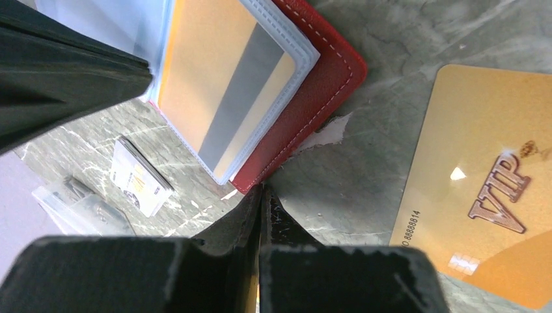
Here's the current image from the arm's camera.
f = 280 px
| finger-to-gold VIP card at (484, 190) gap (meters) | 0.095 |
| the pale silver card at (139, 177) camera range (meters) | 0.231 |
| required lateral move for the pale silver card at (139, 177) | left |
